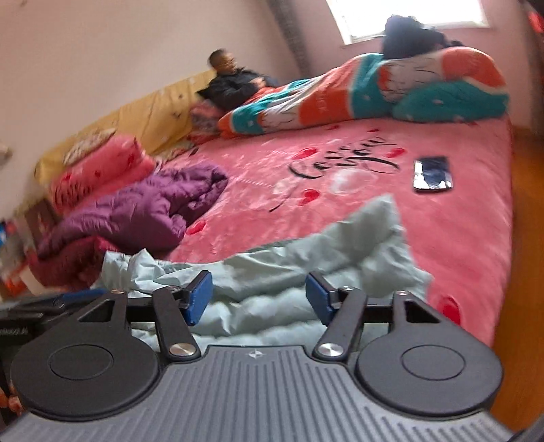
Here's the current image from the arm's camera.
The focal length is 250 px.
[request] I'm trying to tell which is farther from the camera, the surface at (305, 62) or the surface at (442, 263).
[reply] surface at (305, 62)
[request] Determine whether the surface at (159, 378) is located at a distance greater than 79 mm from the camera.
[reply] nope
[request] Verify: the surface at (339, 54) has smaller depth from the camera than the surface at (97, 116).
[reply] nope
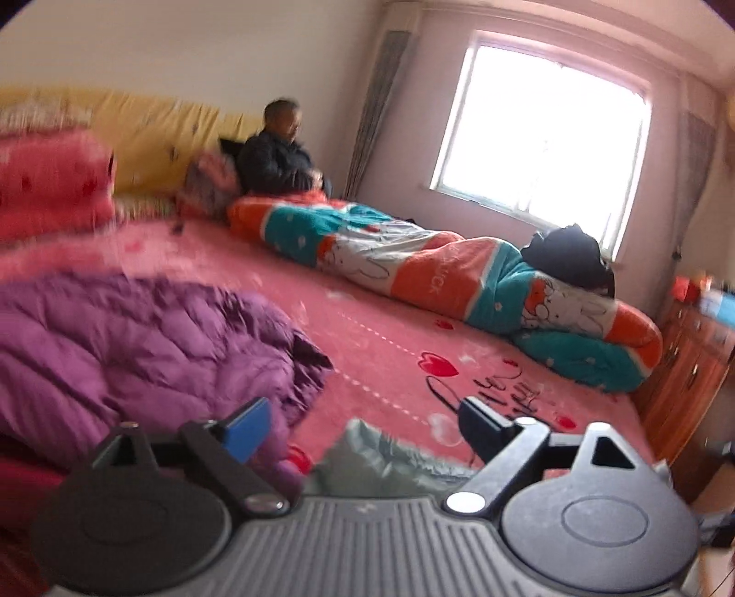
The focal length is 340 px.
[request] I'm trying to tell which is farther from the camera, the pink bedspread @ (381, 340) or the surface at (227, 295).
[reply] pink bedspread @ (381, 340)
[request] Determine whether the surface at (107, 212) is located at a distance greater than 500 mm from the camera.
[reply] yep
[request] Verify: the surface at (307, 223) has smaller depth from the camera than the surface at (591, 169).
[reply] yep
